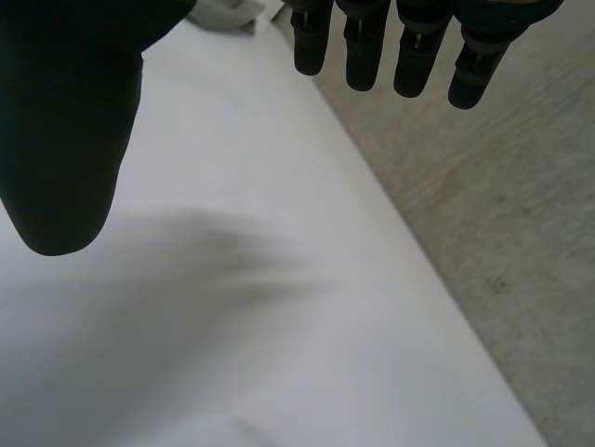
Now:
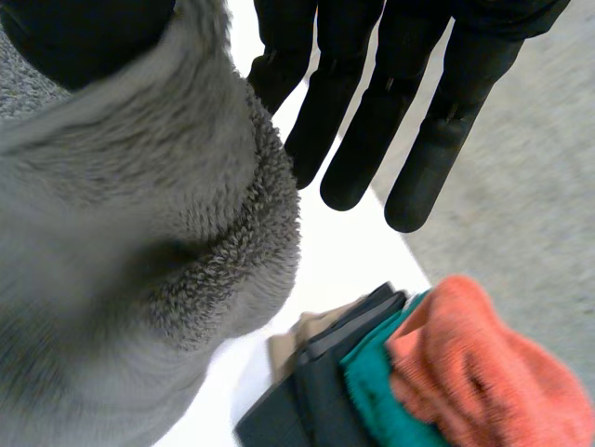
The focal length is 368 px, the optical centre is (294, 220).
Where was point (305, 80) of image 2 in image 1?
[402, 217]
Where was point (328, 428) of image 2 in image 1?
out of view
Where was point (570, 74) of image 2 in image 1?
out of view
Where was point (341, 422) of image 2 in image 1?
out of view
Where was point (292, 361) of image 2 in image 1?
out of view
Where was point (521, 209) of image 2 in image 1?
out of view
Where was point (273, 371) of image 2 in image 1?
out of view
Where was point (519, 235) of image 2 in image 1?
out of view
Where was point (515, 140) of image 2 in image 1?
out of view
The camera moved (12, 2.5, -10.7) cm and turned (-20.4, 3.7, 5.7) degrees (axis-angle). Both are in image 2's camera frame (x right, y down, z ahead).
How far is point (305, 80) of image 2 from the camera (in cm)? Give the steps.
In image 1: (402, 217)
Lens distortion: small
Corrected for the turn = (402, 217) rotated by (20.4, -3.7, -5.7) degrees = (376, 71)
Parallax in x = 376 - 305 = 71 px
Pixels from centre = 376 - 294 = 82 px
Depth = (focal length * move right - pixels from centre * move ahead) / parallax = (368 * 12 - 82 * (-10.7)) / 71 = (4416 - (-877.4)) / 71 = 5293.4 / 71 = 74.6 cm
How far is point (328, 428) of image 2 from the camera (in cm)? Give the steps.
In image 1: out of view, so can't triangulate
Depth by eye: about 28.4 cm
